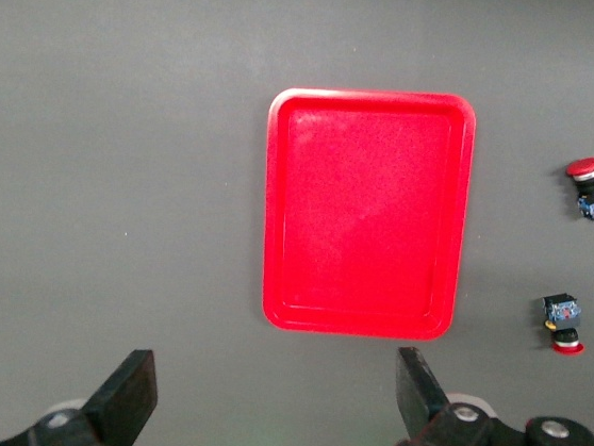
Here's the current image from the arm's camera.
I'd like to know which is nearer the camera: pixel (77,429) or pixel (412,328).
Pixel (77,429).
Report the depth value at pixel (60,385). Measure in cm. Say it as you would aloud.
Sixty-seven centimetres.
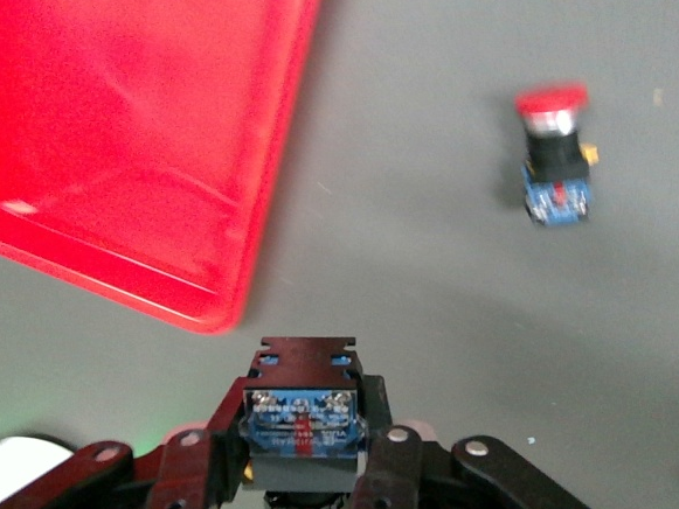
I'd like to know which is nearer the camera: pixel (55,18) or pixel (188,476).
Pixel (188,476).
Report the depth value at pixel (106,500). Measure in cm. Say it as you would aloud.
Ten centimetres.
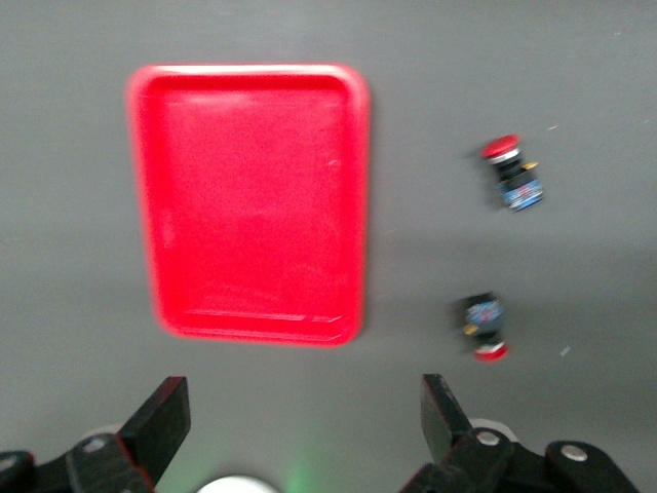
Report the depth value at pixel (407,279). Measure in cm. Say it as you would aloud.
Fifty centimetres.
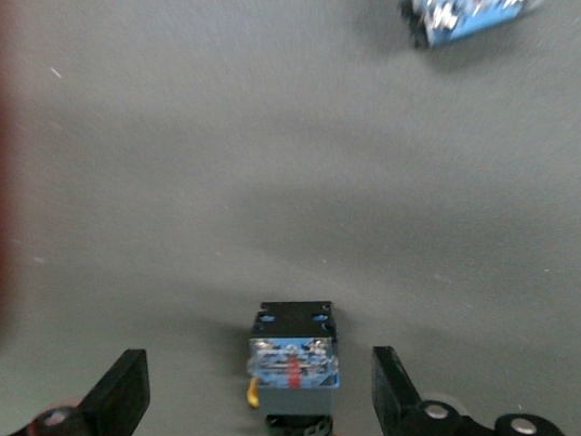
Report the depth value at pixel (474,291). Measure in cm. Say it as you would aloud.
Eighteen centimetres.
